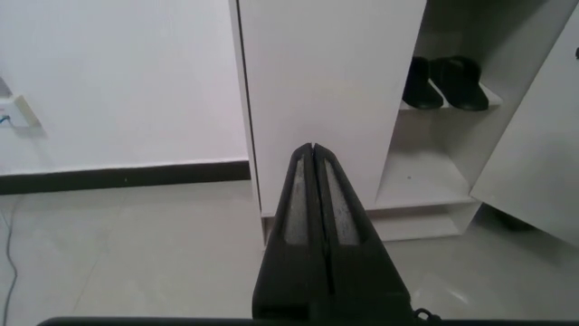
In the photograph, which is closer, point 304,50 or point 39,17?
point 304,50

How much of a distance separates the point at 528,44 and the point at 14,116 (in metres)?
1.142

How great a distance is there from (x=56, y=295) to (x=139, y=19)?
26.27 inches

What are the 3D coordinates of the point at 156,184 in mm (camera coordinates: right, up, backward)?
(-404, -53, -908)

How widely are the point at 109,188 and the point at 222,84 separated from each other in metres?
0.497

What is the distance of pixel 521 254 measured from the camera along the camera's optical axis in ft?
2.508

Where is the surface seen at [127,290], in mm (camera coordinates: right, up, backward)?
(-378, -292, -693)

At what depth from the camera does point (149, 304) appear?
26.34 inches

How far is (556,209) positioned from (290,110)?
0.597m

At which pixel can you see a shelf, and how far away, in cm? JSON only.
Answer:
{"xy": [493, 95], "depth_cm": 60.9}

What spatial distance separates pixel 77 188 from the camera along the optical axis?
896 millimetres

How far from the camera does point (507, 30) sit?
22.56 inches

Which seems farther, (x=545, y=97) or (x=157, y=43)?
(x=157, y=43)

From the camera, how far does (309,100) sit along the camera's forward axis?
48.8 centimetres

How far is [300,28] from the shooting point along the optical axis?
41.6 centimetres

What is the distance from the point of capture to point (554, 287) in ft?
2.308

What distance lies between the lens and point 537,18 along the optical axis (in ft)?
1.664

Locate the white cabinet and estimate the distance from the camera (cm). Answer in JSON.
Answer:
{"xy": [425, 222], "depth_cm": 81.9}

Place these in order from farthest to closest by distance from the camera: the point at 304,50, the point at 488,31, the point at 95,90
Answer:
the point at 95,90
the point at 488,31
the point at 304,50
